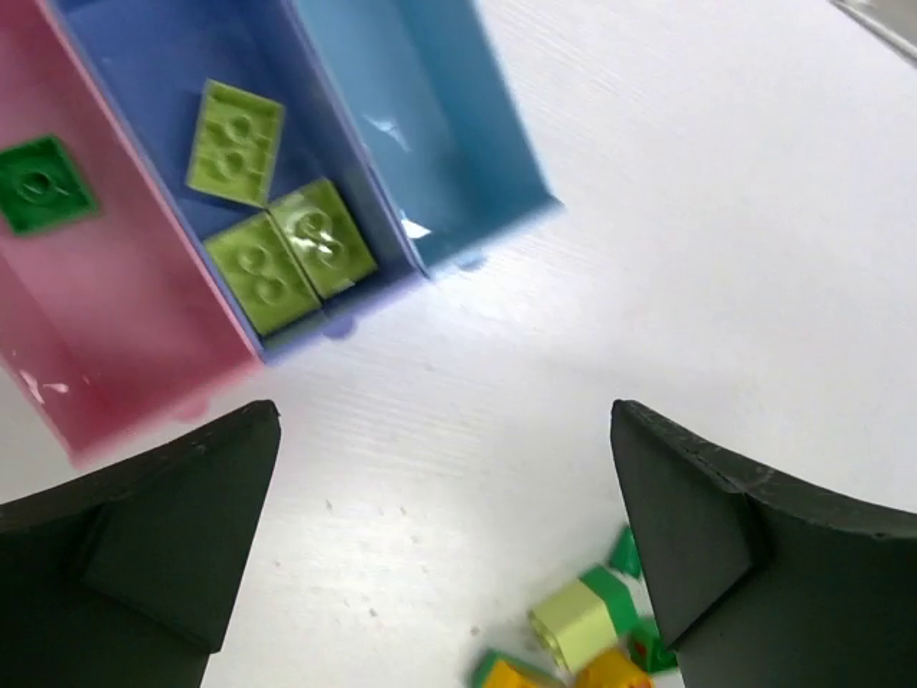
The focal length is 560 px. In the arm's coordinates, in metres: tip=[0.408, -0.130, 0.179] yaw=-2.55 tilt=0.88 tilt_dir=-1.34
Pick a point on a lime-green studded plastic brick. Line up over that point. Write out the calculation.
Lime-green studded plastic brick: pixel (234, 156)
Going straight down, the gripper lands at: (331, 360)
Gap right in the image ≈ -0.046 m
Gap up in the image ≈ 0.096 m
Image right, in the arm's axes = (cos(yaw), sin(yaw)) = (cos(-2.55), sin(-2.55)) = (-0.830, -0.558)
Image up, in the arm's axes = (-sin(yaw), cos(yaw)) = (0.558, -0.830)
Move = gap right * image right + gap up * image up = -0.046 * (-0.830, -0.558) + 0.096 * (0.558, -0.830) = (0.092, -0.054) m
New position = tip + move = (0.408, -0.130) + (0.092, -0.054) = (0.500, -0.184) m
Length of the move = sqrt(0.092^2 + (-0.054)^2) = 0.107 m
Lined up already (within 0.02 m)? 0.107 >= 0.02, so no
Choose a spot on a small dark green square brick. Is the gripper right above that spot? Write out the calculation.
Small dark green square brick: pixel (46, 194)
Going straight down, the gripper lands at: (331, 360)
Gap right in the image ≈ -0.117 m
Gap up in the image ≈ 0.075 m
Image right, in the arm's axes = (cos(yaw), sin(yaw)) = (cos(-2.55), sin(-2.55)) = (-0.830, -0.558)
Image up, in the arm's axes = (-sin(yaw), cos(yaw)) = (0.558, -0.830)
Move = gap right * image right + gap up * image up = -0.117 * (-0.830, -0.558) + 0.075 * (0.558, -0.830) = (0.139, 0.003) m
New position = tip + move = (0.408, -0.130) + (0.139, 0.003) = (0.547, -0.127) m
Length of the move = sqrt(0.139^2 + 0.003^2) = 0.139 m
Lined up (within 0.02 m)? 0.139 >= 0.02, so no
